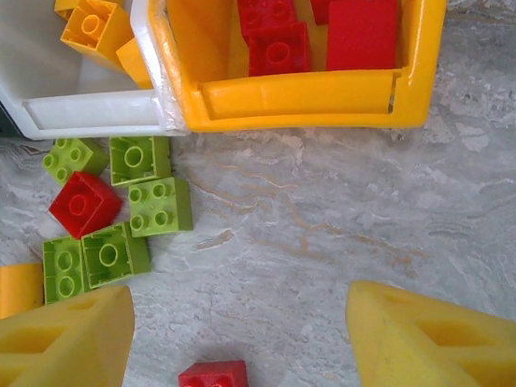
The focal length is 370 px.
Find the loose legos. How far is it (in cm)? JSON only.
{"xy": [83, 205], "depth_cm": 22.8}
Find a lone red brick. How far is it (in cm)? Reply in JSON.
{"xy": [213, 374], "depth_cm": 18.3}
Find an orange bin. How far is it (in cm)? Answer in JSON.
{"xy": [300, 97], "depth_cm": 17.5}
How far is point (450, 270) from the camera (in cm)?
17.5
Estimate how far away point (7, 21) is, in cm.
21.9
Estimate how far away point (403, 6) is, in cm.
17.2
